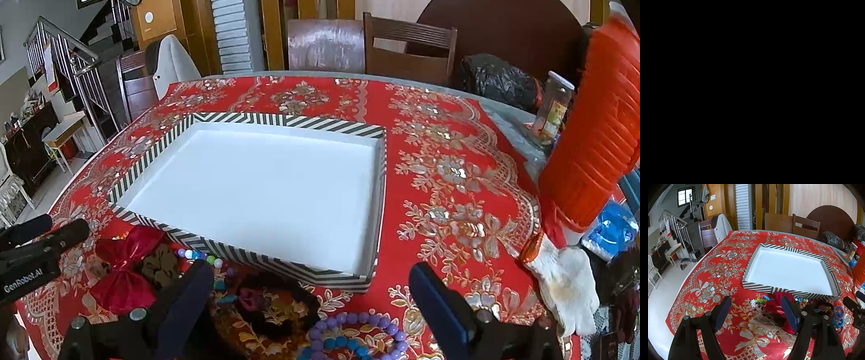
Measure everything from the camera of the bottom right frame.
Guess how far the red bow at x=772, y=305 is from the lens. Answer: It's 15.1 centimetres away.
Depth to pixel x=795, y=263, please. Answer: The depth is 31.2 centimetres.
Taking pixel x=779, y=308 as the closer one, how much farther is pixel x=754, y=259? Answer: I'd say 15.8 centimetres.
What depth does the camera see pixel x=700, y=273 at? Answer: Pixel x=700, y=273 sits about 28.6 centimetres away.
Which would the camera see as farther away: pixel x=766, y=204 or pixel x=770, y=333? Answer: Pixel x=766, y=204 is the farther one.
How far does the camera sit from pixel x=731, y=250? Answer: Its depth is about 39.2 centimetres.
